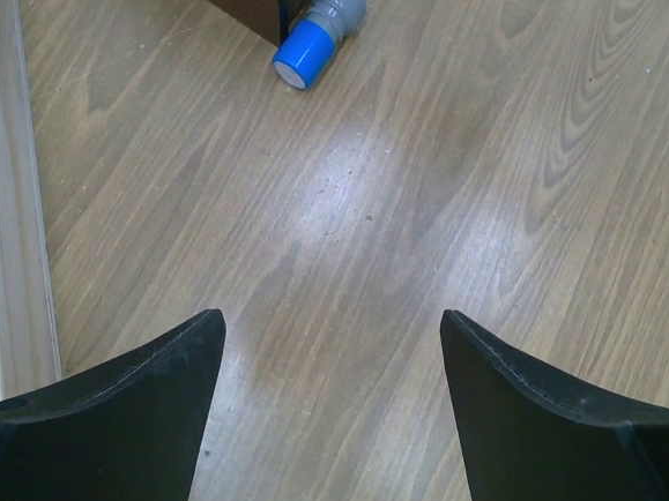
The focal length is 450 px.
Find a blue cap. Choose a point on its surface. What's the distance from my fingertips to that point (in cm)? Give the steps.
Where the fingertips would meet: pixel (331, 321), depth: about 14.9 cm
Blue cap: pixel (305, 53), depth: about 26.7 cm
Ahead = object depth - fingertip depth = 26.7 - 14.9 = 11.8 cm
Right of the fingertips: about -2.1 cm
Down from the fingertips: about -14.4 cm
Straight-line distance = sqrt(ahead^2 + right^2 + down^2) = sqrt(11.8^2 + (-2.1)^2 + (-14.4)^2) = 18.7 cm
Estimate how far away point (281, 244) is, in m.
0.279
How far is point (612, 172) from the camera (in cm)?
30.8
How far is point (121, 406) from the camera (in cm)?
8.4
